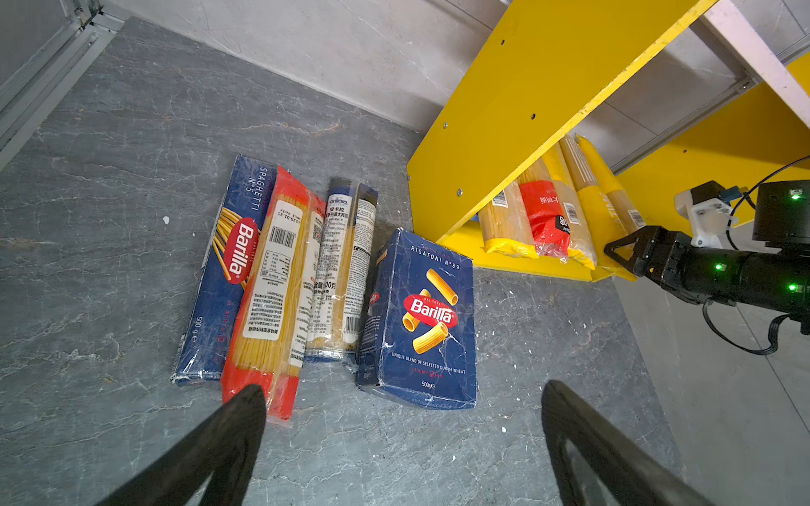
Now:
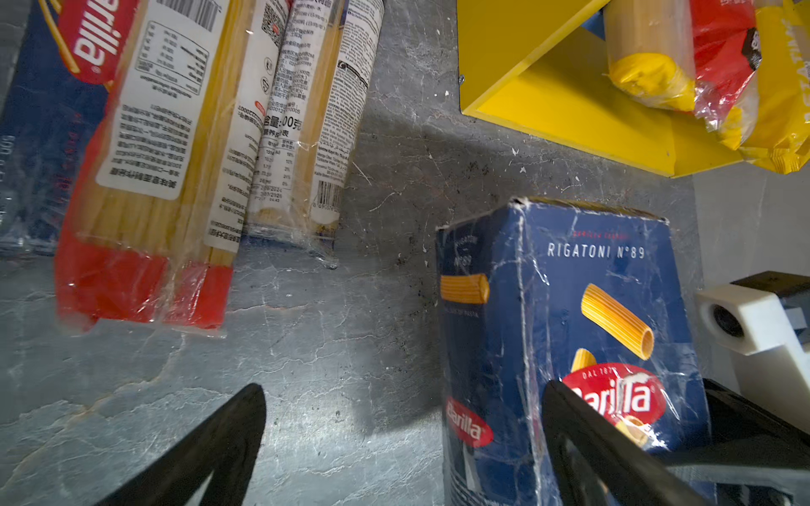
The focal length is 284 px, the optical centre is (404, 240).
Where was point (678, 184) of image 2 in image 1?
[599, 285]
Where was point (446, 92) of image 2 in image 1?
hidden
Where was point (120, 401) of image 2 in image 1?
hidden
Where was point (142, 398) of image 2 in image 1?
hidden
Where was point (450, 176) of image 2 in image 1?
hidden
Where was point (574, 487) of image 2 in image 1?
on the gripper
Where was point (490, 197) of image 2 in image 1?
hidden
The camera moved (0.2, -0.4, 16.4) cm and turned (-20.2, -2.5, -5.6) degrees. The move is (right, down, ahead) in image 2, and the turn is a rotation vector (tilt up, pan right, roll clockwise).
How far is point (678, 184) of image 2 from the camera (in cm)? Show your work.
In image 1: (599, 285)
Lens distortion: small
Without the rotation = (599, 285) rotated by (20.2, 2.5, 5.6) degrees = (616, 204)
Disparity in x = 616 - 678 = -62 px
Pixels from centre = 616 - 404 = 212 px
Depth = (focal length * move right - pixels from centre * move ahead) / disparity = (284 * 0.2 - 212 * 16.4) / (-62) = (56.8 - 3476.8) / (-62) = -3420 / (-62) = 55.2 cm
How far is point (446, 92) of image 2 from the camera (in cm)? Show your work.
In image 1: hidden, so can't triangulate
Estimated depth ~ 32.2 cm
